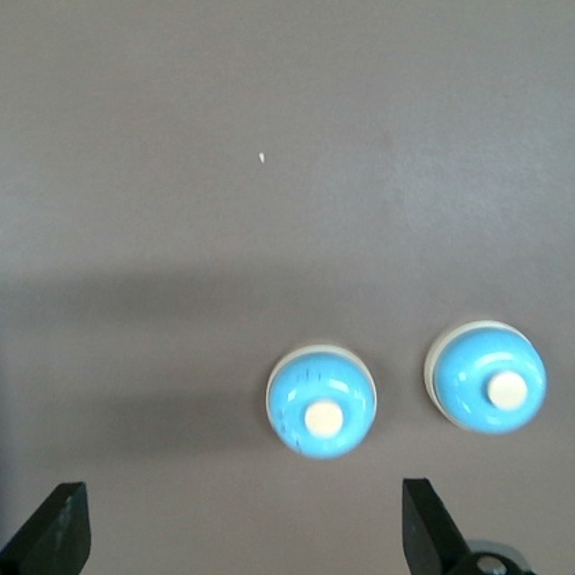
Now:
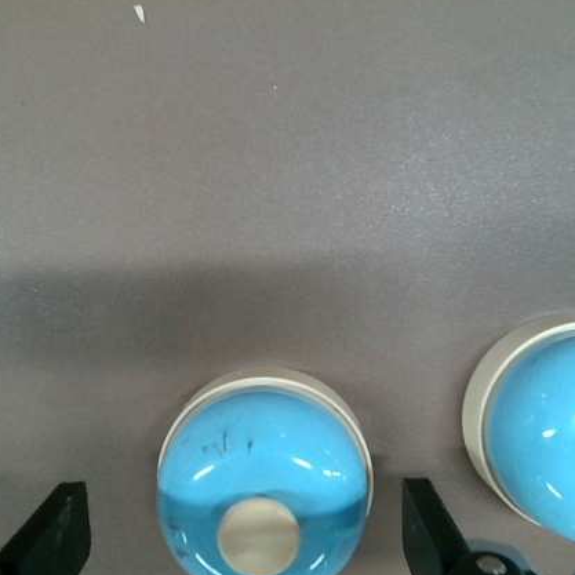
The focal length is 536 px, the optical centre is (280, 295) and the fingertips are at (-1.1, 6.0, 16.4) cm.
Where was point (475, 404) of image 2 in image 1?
[429, 366]
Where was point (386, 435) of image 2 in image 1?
[383, 379]
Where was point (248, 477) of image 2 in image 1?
[319, 393]
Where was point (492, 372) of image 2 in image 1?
[438, 349]
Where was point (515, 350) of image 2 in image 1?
[449, 337]
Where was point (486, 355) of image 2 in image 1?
[436, 339]
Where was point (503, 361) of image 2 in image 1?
[444, 343]
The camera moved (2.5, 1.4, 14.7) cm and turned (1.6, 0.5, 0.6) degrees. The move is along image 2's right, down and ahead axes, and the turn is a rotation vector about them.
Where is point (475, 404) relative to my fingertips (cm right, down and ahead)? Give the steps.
In image 1: (429, 366)
Lens distortion: small
Corrected for the turn = (429, 366) rotated by (-1.6, -0.5, -0.6) degrees = (425, 380)
Shift in x = 425 - 475 = -50 px
Pixels from centre = 425 - 280 = 145 px
Depth = (focal length * move right - pixels from centre * move ahead) / shift = (536 * 2.5 - 145 * 14.7) / (-50) = (1340 - 2131.5) / (-50) = -791.5 / (-50) = 15.8 cm
Right of the camera = (x - centre x) * depth / focal length = (475 - 280) * 15.8 / 536 = 5.7 cm
Down from the camera = (y - centre y) * depth / focal length = (404 - 295) * 15.8 / 536 = 3.2 cm
From the fingertips = (right, down, depth) - fingertips = (5.7, 3.2, 15.8) - (-1.1, 6.0, 16.4) = (6.8, -2.8, -0.6) cm
Between the fingers? no
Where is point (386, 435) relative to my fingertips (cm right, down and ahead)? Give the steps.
In image 1: (383, 379)
Lens distortion: small
Corrected for the turn = (383, 379) rotated by (-1.6, -0.5, -0.6) degrees = (380, 393)
Shift in y = 393 - 435 = -42 px
Pixels from centre = 393 - 295 = 98 px
Depth = (focal length * move down - pixels from centre * move ahead) / shift = (536 * 1.4 - 98 * 14.7) / (-42) = (750.4 - 1440.6) / (-42) = -690.2 / (-42) = 16.4 cm
Right of the camera = (x - centre x) * depth / focal length = (386 - 280) * 16.4 / 536 = 3.2 cm
Down from the camera = (y - centre y) * depth / focal length = (435 - 295) * 16.4 / 536 = 4.3 cm
From the fingertips = (right, down, depth) - fingertips = (3.2, 4.3, 16.4) - (-1.1, 6.0, 16.4) = (4.3, -1.7, 0.0) cm
Between the fingers? maybe
